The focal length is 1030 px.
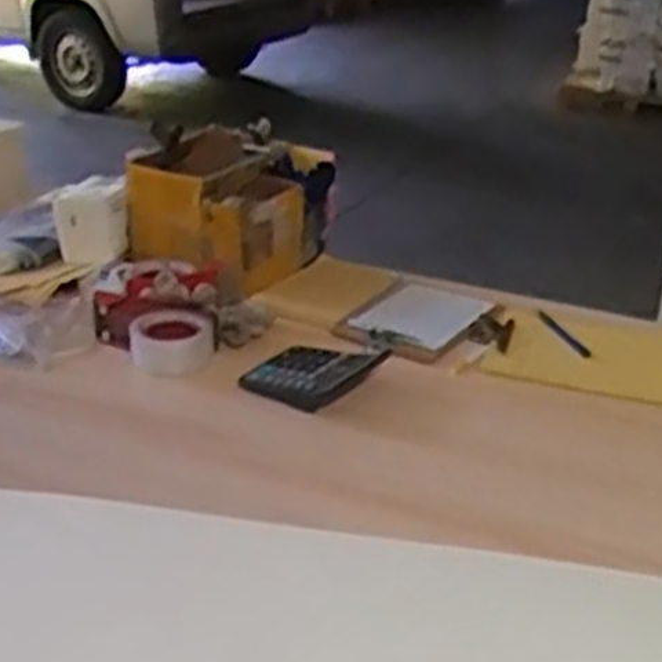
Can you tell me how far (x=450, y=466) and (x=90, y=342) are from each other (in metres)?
0.492

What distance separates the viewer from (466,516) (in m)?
0.962

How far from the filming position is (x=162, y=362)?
118.9 cm

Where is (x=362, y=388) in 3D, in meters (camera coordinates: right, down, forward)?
(0.034, 0.063, 1.130)

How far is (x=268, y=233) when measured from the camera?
1371mm

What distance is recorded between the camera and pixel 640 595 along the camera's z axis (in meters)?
0.632

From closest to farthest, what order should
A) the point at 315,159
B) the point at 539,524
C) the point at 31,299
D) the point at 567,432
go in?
the point at 539,524
the point at 567,432
the point at 31,299
the point at 315,159

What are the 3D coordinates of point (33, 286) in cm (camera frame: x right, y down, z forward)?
(-38.9, -5.8, 136.2)

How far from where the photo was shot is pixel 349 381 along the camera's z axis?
44.78 inches

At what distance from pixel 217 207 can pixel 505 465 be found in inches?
21.98

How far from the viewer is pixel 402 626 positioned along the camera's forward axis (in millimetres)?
594

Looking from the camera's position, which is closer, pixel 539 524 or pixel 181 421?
pixel 539 524

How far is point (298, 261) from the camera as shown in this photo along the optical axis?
1.433 metres

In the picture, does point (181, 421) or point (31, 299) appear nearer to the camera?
point (181, 421)

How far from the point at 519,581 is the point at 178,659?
22.2cm

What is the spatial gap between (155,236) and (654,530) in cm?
84.4

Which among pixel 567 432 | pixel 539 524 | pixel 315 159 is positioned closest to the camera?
pixel 539 524

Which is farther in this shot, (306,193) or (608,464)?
(306,193)

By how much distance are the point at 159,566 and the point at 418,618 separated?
0.156 m

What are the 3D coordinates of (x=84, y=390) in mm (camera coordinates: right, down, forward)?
(-277, 68, 1163)

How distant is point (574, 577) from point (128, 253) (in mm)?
977

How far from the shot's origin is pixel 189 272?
128.3cm

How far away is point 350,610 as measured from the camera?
1.971 feet
